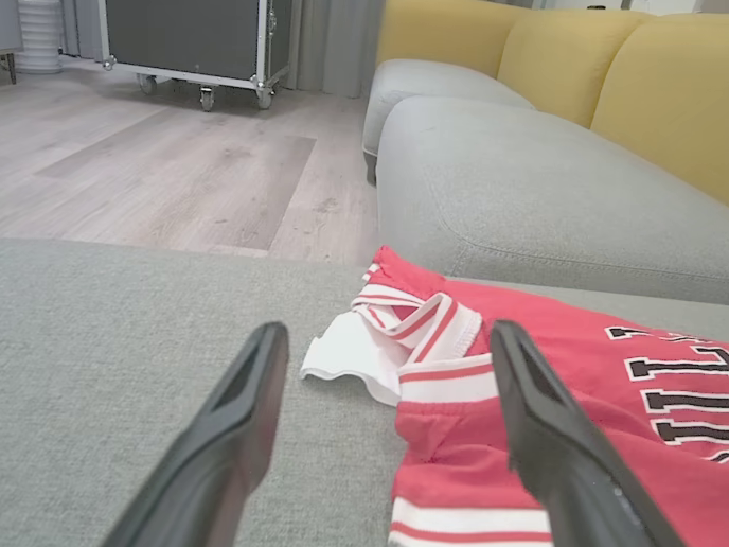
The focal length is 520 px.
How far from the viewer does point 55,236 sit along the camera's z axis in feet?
3.867

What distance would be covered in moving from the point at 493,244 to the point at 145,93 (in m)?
2.546

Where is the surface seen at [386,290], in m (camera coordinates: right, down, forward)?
(0.014, 0.011, 0.320)

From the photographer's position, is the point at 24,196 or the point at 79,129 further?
the point at 79,129

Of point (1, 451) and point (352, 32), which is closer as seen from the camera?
point (1, 451)

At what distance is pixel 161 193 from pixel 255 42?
1.185m

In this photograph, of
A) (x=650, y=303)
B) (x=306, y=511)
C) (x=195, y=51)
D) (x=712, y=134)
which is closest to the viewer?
(x=306, y=511)

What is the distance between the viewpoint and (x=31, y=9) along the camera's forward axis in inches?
101.34

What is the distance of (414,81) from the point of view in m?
1.843

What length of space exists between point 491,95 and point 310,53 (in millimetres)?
1966

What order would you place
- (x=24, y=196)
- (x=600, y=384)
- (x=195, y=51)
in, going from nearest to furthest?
(x=600, y=384)
(x=24, y=196)
(x=195, y=51)

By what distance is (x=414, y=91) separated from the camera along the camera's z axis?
66.05 inches

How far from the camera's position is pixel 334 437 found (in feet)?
0.738

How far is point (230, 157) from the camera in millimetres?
1898

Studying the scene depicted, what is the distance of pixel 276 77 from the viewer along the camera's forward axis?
9.062 ft

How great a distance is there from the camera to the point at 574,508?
2.91 inches

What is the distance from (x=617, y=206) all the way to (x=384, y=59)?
2281 millimetres

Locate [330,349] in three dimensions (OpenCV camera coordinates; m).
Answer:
(-0.018, 0.040, 0.274)

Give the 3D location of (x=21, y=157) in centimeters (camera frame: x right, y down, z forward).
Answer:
(-104.6, -35.4, 161.5)

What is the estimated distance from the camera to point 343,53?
11.129 ft

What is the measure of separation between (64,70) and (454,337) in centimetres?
338.7

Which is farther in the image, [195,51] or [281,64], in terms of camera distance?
[281,64]

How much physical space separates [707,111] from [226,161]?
1435 mm
